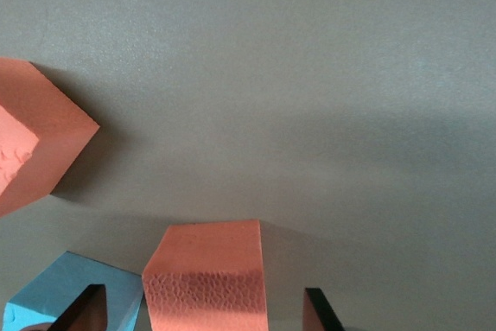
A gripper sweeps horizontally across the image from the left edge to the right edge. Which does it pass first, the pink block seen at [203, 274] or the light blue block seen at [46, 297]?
the light blue block
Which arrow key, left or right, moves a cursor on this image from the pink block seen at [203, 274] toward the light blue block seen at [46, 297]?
left
